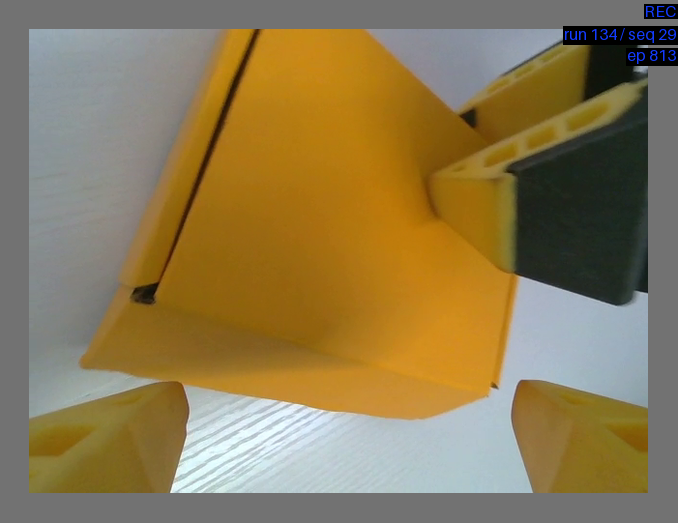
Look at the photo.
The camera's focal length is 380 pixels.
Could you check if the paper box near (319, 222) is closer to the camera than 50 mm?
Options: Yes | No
No
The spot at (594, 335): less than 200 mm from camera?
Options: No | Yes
No
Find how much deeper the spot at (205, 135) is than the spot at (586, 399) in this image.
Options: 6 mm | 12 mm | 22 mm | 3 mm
22 mm
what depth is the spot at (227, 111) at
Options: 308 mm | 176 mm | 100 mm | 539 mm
100 mm
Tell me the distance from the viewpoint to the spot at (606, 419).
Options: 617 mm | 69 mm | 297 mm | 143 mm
69 mm
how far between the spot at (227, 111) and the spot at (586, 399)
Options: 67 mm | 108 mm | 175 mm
108 mm
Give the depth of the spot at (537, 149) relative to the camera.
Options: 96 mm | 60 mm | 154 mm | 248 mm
96 mm
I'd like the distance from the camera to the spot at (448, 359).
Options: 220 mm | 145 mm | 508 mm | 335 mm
145 mm
